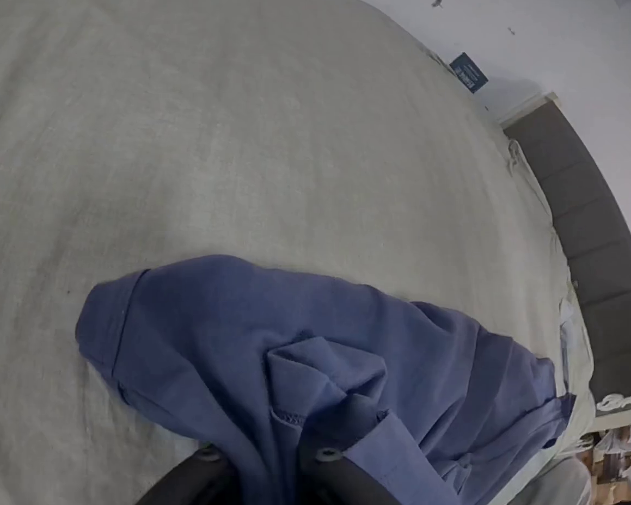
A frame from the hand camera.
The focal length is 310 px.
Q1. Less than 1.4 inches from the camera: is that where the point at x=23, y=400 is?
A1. No

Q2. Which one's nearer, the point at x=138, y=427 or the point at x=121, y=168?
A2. the point at x=138, y=427

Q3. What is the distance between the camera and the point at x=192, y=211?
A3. Close to 5.4 inches.

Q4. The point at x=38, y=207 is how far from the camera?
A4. Around 3.6 inches.

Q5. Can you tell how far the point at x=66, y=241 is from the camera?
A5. I'd say 3.7 inches.

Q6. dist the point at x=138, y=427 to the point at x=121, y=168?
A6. 4.4 inches

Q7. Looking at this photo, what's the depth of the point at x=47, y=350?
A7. Roughly 3.0 inches from the viewpoint.

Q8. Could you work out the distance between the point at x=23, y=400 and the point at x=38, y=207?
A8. Around 3.0 inches.

